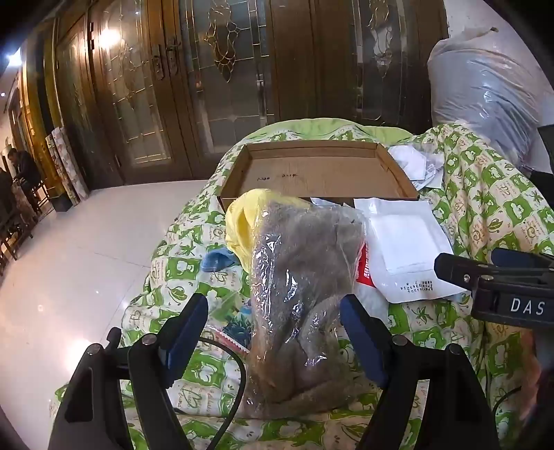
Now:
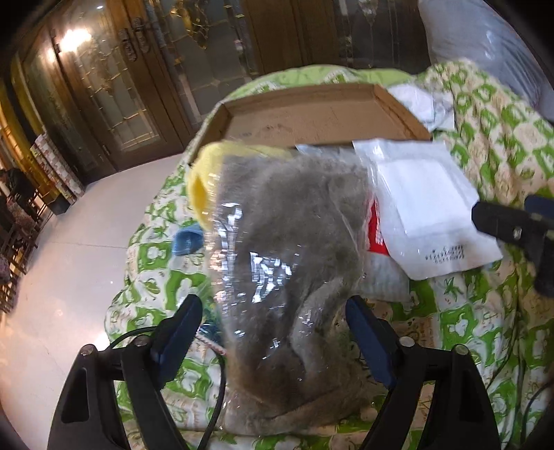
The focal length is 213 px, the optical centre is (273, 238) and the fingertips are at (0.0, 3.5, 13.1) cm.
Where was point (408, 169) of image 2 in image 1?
[395, 222]
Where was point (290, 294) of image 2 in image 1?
[303, 303]
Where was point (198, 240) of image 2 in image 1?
[224, 261]
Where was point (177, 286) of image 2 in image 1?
[204, 295]
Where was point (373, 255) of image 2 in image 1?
[361, 285]
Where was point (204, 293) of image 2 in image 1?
[227, 303]
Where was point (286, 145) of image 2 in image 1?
[299, 193]
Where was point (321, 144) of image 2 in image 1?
[329, 197]
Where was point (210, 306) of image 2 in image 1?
[232, 313]
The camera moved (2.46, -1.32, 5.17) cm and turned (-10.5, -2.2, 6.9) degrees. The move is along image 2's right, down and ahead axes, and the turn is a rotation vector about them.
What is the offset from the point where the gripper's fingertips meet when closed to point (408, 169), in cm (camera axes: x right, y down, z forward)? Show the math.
Same point in image 1: (395, 222)
Lens distortion: too large to triangulate
Depth by eye ≈ 15.9 cm
Right of the camera ≈ 12.3 cm
Down from the camera ≈ -6.3 cm
From the fingertips = (right, down, depth) − fingertips = (12.3, -6.3, 15.9) − (0.0, 3.5, 13.1) = (12.3, -9.8, 2.8) cm
Would closing now pinch that exact spot? no
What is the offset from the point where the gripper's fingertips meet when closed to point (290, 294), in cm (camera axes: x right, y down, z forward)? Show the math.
Same point in image 1: (303, 303)
Lens distortion: small
With the camera's turn undone = (303, 303) rotated by (10.5, 2.2, -6.9) degrees = (315, 258)
Parallax in y = 258 − 294 = -36 px
Pixels from centre = 258 − 238 = 20 px
Depth = (focal length × move down − pixels from centre × move ahead) / parallax = (213 × (-1.32) − 20 × 5.17) / (-36) = (-281.16 − 103.4) / (-36) = -384.56 / (-36) = 10.7 cm
Right of the camera = (x − centre x) × depth / focal length = (290 − 273) × 10.7 / 213 = 0.9 cm
Down from the camera = (y − centre y) × depth / focal length = (294 − 238) × 10.7 / 213 = 2.8 cm
From the fingertips = (right, down, depth) − fingertips = (0.9, 2.8, 10.7) − (0.0, 3.5, 13.1) = (0.9, -0.7, -2.4) cm
Would closing now pinch that exact spot? maybe
